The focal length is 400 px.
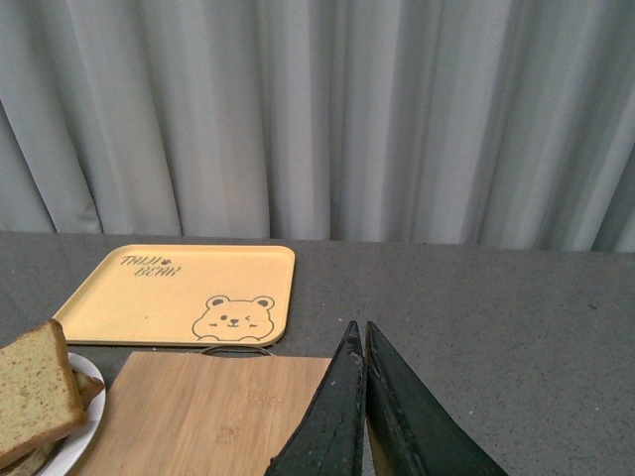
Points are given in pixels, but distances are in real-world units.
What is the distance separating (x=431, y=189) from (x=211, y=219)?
0.395 m

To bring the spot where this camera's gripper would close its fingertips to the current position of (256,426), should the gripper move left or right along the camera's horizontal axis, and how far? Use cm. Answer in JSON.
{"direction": "left", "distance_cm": 6.6}

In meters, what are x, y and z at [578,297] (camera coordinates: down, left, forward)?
(0.079, -0.381, 0.572)

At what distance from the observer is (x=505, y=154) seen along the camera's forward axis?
0.667m

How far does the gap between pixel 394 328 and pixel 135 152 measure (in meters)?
0.484

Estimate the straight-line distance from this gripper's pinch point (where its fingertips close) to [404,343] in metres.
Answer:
0.416

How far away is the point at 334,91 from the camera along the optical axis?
2.053 ft

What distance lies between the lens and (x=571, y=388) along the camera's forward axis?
0.431 m

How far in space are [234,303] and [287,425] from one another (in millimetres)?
224

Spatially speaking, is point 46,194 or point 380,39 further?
point 46,194

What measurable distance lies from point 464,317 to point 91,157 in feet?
2.134

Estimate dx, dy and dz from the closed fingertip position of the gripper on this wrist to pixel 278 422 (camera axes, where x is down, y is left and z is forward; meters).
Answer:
(0.148, 0.045, 0.271)

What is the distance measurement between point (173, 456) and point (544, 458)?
340 mm

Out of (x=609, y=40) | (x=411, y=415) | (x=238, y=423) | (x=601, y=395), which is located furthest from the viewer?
(x=609, y=40)

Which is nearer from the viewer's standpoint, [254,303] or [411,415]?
[411,415]

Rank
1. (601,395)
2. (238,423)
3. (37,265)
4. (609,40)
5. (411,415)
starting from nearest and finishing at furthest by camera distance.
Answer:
(411,415) → (238,423) → (601,395) → (609,40) → (37,265)

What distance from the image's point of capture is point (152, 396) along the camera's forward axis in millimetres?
408

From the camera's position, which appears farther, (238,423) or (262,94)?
(262,94)

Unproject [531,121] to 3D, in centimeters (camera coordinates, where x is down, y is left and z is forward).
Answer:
(-19.2, -33.7, 62.0)

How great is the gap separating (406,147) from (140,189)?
1.498 ft

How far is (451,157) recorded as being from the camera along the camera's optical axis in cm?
64.8

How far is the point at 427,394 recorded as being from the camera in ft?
0.244

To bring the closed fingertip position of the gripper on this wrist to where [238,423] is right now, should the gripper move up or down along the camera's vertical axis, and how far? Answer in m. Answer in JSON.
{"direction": "down", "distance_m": 0.150}

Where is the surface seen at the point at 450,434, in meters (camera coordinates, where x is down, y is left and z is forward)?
(0.031, -0.022, 0.064)

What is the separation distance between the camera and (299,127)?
0.629 metres

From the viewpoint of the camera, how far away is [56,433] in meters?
0.328

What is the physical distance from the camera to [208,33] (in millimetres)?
534
